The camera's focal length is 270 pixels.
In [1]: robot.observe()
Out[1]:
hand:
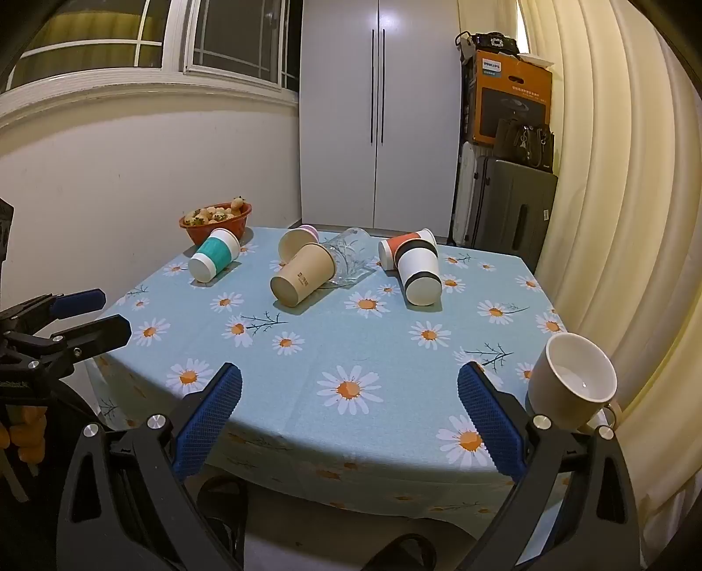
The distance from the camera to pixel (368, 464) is 0.203 m.
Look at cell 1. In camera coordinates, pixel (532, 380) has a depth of 0.224 m.
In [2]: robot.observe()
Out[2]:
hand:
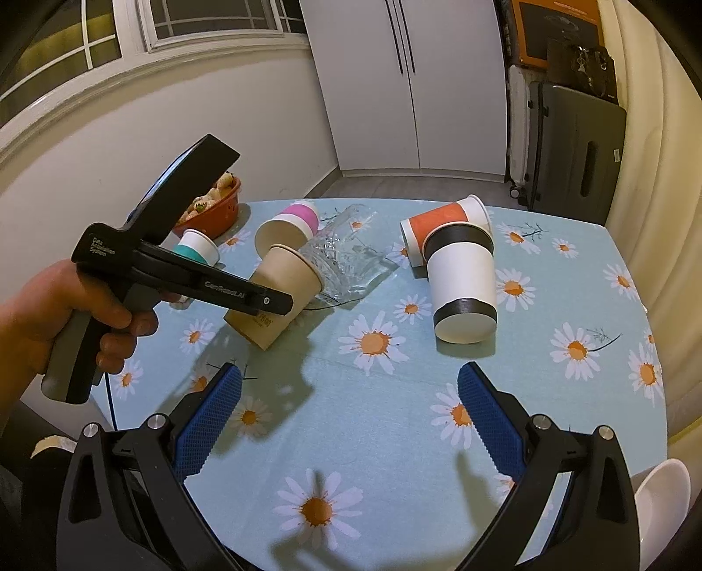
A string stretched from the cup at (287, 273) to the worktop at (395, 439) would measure 0.168 m.
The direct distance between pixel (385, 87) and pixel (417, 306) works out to 1.398 m.
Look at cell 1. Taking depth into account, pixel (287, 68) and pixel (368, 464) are 1.889 m apart.
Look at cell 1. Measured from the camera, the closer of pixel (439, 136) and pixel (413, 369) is pixel (413, 369).
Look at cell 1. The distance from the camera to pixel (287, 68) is 1.218 m.
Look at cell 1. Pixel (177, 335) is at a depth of 0.323 m.
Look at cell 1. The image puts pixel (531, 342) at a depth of 0.314 m.
